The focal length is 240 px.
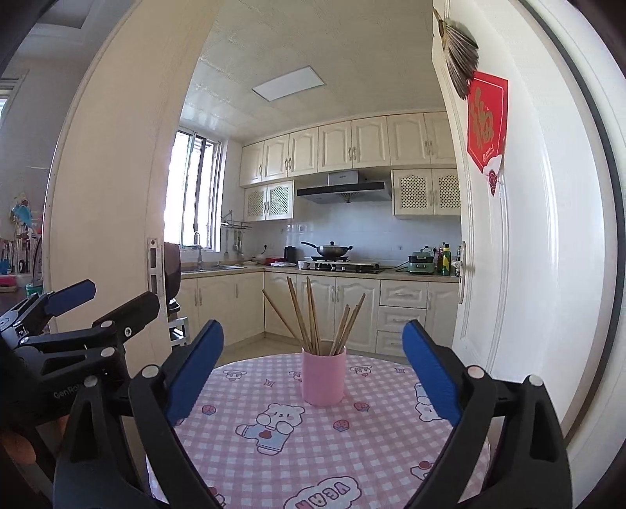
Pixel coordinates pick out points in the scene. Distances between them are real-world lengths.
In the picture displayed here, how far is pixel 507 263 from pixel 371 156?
189.3cm

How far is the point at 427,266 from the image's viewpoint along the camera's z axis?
6.114ft

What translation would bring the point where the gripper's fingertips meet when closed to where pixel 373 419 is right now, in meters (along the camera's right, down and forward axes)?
(0.101, 0.239, 0.195)

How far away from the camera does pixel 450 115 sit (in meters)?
0.808

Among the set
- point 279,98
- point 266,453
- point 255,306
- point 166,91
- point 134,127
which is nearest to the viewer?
point 266,453

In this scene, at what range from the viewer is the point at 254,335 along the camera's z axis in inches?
92.11

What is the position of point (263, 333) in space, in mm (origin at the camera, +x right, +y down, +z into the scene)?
(-523, 839, 2454)

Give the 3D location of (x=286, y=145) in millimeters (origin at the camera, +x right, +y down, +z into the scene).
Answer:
(-286, -1227, 2516)

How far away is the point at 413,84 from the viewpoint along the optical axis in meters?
1.469

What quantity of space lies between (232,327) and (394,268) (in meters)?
1.643

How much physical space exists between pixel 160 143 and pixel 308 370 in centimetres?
55.9

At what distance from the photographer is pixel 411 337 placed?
105 millimetres

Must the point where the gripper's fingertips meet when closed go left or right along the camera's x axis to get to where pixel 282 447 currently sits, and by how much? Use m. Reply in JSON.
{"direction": "left", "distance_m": 0.044}

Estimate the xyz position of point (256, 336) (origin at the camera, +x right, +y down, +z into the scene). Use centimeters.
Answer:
(-58.2, 84.3, 235.1)

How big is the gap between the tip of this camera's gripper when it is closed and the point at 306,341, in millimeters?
317

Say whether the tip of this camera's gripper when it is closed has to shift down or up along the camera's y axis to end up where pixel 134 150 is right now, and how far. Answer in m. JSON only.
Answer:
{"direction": "up", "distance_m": 0.250}

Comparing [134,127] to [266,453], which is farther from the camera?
[134,127]

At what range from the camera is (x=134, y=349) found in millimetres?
371

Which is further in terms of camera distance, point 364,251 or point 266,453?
point 364,251

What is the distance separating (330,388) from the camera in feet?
1.233

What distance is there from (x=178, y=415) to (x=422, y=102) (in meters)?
2.425

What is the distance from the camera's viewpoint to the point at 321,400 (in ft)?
1.230

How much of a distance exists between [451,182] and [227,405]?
224.9cm

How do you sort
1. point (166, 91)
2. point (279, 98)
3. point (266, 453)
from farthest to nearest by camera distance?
point (279, 98) > point (166, 91) > point (266, 453)

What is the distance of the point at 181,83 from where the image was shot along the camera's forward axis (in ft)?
1.408

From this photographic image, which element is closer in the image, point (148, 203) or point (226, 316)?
point (148, 203)

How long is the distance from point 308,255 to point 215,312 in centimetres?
130.0
